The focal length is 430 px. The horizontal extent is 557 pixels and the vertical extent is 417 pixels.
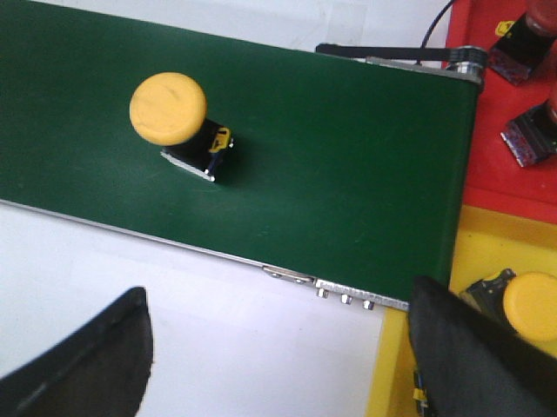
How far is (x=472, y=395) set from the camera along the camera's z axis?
0.083 metres

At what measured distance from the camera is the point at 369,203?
0.269 m

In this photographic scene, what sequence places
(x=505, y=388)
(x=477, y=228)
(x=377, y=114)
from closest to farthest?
(x=505, y=388)
(x=377, y=114)
(x=477, y=228)

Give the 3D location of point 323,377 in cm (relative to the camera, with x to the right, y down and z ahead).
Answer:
(3.5, 13.0, 31.2)

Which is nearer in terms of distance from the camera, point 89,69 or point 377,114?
point 377,114

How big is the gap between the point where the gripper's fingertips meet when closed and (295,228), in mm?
153

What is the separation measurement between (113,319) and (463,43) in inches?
13.02

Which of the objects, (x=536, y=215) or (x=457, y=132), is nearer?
(x=457, y=132)

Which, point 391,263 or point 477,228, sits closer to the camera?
point 391,263

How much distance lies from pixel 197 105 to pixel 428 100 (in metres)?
0.155

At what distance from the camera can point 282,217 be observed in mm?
271

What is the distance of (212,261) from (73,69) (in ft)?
0.565

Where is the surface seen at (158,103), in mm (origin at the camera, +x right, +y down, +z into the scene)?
(-58, -47, 215)

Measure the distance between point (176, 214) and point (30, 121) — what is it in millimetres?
125

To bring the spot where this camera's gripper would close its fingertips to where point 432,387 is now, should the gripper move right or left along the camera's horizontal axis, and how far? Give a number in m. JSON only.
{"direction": "right", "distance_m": 0.034}

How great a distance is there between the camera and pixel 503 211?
299 mm

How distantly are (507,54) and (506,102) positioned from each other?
0.126 feet

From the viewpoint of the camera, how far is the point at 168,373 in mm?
321

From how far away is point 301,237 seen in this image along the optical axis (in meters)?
0.267

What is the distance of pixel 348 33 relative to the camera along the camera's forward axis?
0.375m

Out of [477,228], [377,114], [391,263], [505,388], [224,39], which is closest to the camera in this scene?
[505,388]

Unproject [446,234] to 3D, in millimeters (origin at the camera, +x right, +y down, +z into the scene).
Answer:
(104, 22, 261)

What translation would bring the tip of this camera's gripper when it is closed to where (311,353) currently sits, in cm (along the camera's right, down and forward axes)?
(2.3, 8.2, 20.0)

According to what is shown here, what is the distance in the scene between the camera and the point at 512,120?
1.055ft

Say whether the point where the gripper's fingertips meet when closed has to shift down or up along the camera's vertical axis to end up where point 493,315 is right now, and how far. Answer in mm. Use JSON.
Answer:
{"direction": "down", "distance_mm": 44}

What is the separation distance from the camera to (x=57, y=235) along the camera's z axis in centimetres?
35.2

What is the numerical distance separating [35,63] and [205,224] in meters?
0.175
